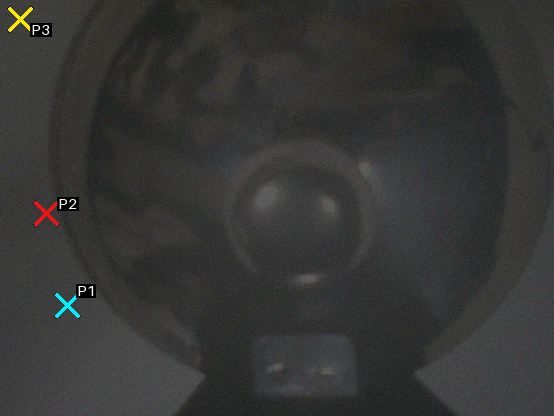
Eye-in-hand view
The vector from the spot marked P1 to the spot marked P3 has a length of 4 inches.
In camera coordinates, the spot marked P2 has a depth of 7 inches.
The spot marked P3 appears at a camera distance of 6 inches.
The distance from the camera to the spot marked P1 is 8 inches.
